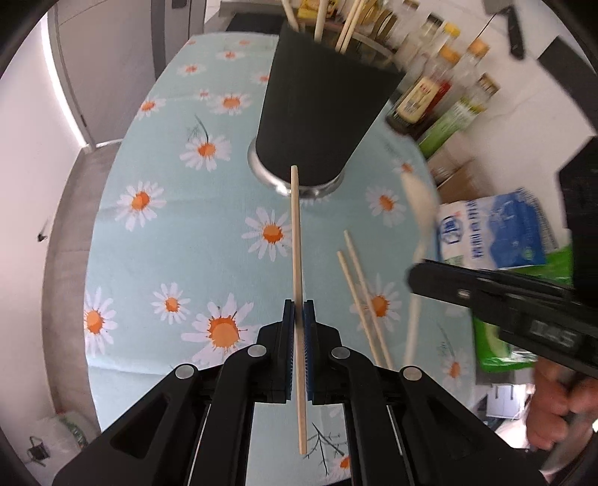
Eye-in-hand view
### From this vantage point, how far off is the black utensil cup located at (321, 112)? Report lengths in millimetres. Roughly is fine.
It's about 153 mm away.

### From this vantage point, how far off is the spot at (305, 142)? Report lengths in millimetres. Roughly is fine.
About 186 mm.

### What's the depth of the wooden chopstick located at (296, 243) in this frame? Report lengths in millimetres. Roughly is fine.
Around 134 mm.

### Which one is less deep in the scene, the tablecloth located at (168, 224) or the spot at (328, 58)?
Should be the spot at (328, 58).

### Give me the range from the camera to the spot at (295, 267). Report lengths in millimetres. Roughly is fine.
Roughly 132 mm.

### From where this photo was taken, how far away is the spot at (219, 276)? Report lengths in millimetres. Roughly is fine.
The camera is 199 mm from the spot at (219, 276).

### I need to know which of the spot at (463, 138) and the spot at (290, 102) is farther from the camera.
The spot at (463, 138), by depth.

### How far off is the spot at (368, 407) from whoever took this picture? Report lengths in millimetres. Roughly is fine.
About 52 mm.

